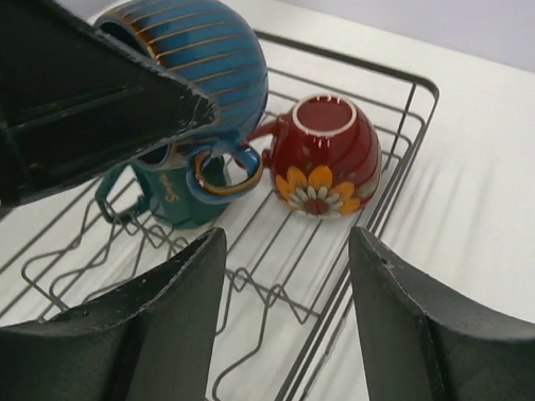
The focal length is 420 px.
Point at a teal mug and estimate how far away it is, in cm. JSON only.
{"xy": [166, 196], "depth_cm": 36.1}
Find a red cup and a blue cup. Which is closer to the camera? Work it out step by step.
Red cup: at (322, 159), depth ≈ 35.1 cm
Blue cup: at (189, 32), depth ≈ 18.0 cm
Depths: 18.0 < 35.1
Closer to the camera: blue cup
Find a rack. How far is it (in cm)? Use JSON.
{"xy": [283, 308], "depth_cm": 36.3}
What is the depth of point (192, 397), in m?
0.100
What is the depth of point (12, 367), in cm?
4.0
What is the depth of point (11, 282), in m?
0.386
